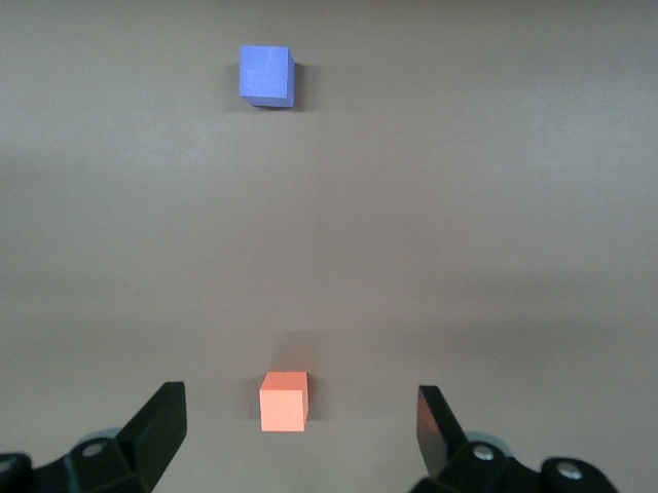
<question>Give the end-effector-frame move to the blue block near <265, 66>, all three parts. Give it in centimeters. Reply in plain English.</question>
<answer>6.6 centimetres left, 24.2 centimetres up and 34.8 centimetres forward in the gripper frame.</answer>
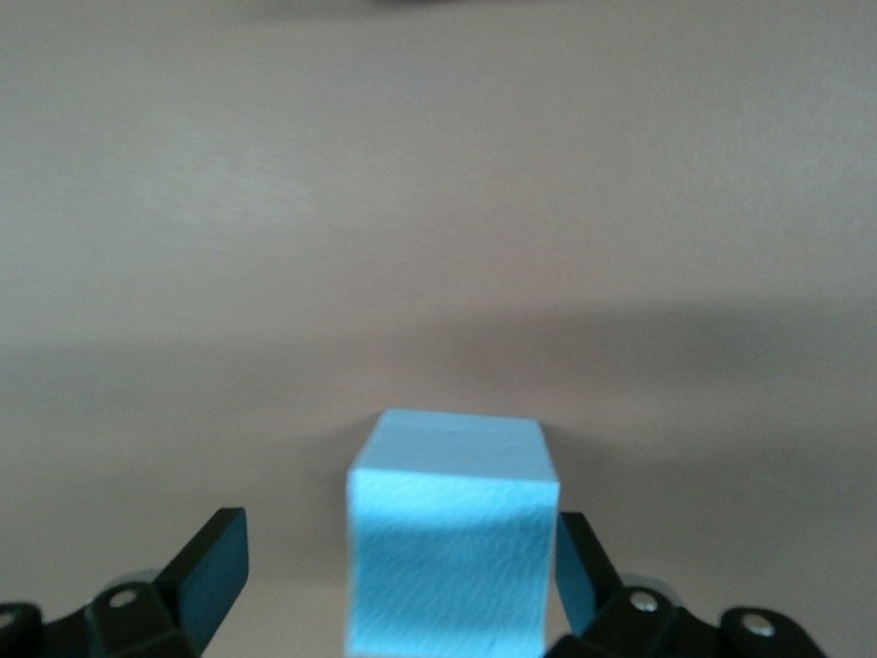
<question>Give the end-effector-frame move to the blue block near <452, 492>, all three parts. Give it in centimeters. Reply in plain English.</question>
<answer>1.4 centimetres right, 1.8 centimetres up and 1.8 centimetres back in the gripper frame.</answer>
